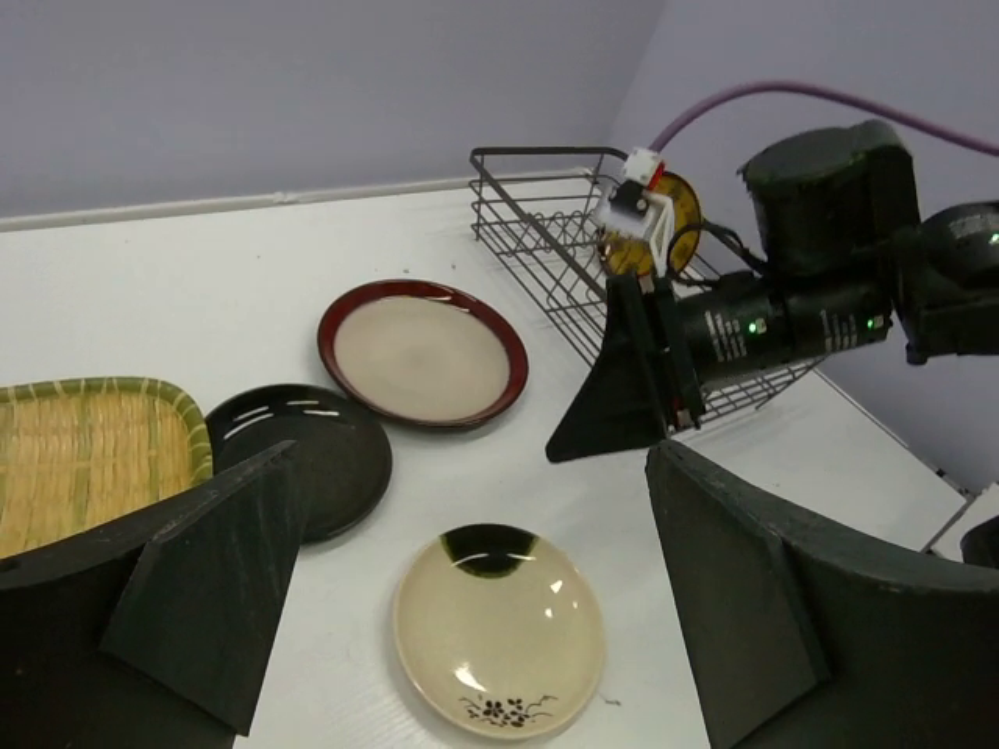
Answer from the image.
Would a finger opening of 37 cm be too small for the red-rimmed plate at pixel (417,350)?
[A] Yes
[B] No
B
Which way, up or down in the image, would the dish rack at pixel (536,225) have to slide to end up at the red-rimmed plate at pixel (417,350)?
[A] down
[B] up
A
